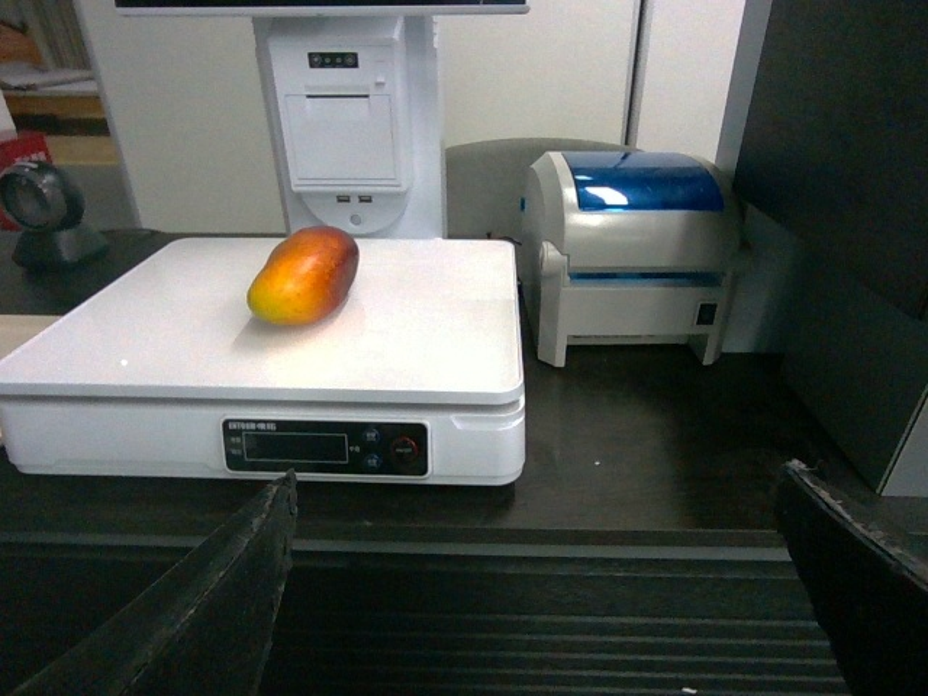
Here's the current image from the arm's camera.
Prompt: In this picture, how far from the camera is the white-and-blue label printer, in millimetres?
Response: 493 mm.

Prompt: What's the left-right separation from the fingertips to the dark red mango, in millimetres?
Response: Left: 133 mm.

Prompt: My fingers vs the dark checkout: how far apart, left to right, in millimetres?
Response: Right: 128 mm.

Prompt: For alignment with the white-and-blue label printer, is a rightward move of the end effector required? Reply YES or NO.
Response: YES.

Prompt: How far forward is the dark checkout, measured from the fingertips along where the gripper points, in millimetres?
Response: 299 mm.

